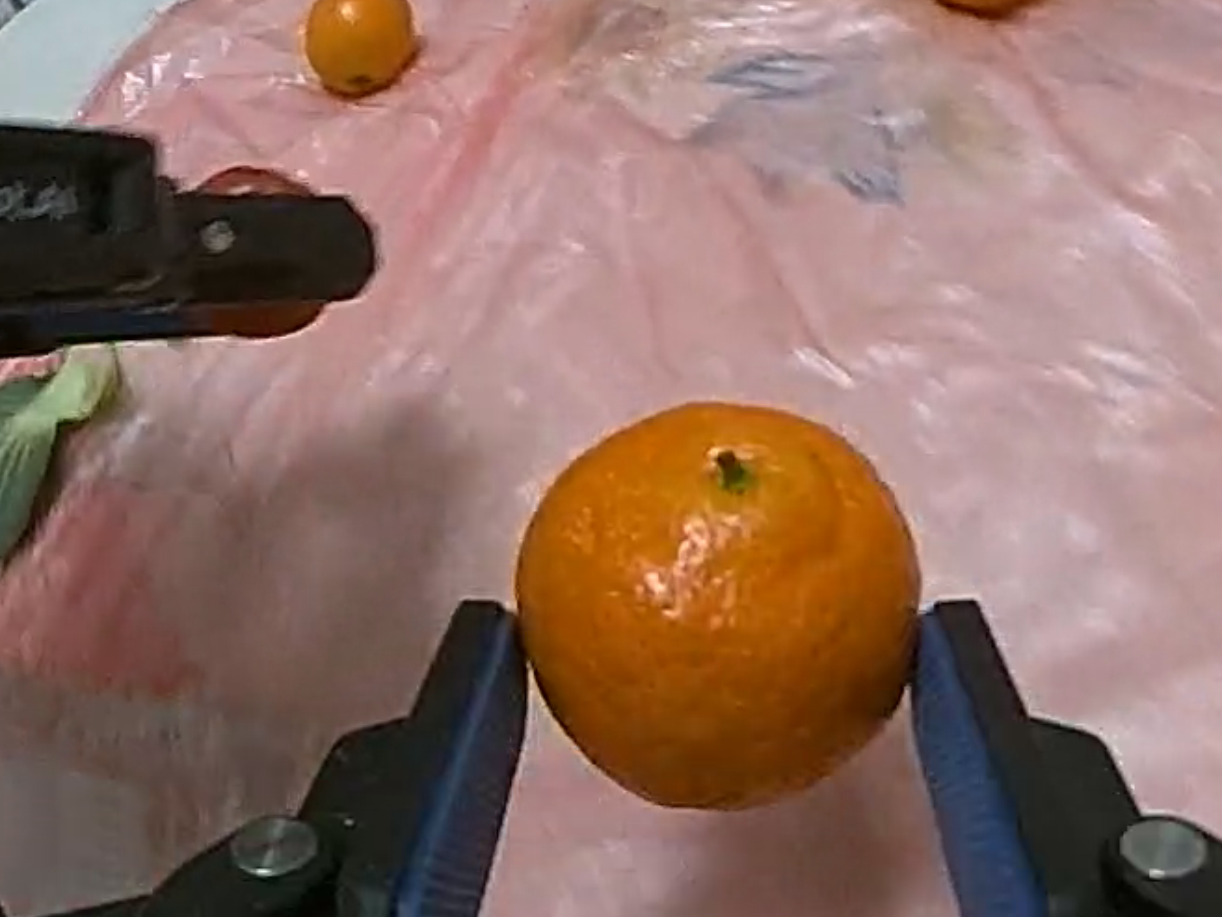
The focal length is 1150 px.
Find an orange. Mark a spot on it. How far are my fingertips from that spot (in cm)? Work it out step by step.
Where the fingertips would meet: pixel (726, 645), depth ~ 12.9 cm
Orange: pixel (722, 581), depth ~ 10.7 cm
Ahead = object depth - fingertip depth = 10.7 - 12.9 = -2.2 cm
Right of the fingertips ~ -0.1 cm
Down from the fingertips ~ -1.3 cm
Total distance = sqrt(ahead**2 + right**2 + down**2) = sqrt((-2.2)**2 + (-0.1)**2 + (-1.3)**2) = 2.6 cm
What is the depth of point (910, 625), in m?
0.117
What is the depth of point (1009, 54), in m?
0.302
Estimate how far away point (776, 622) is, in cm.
10.5
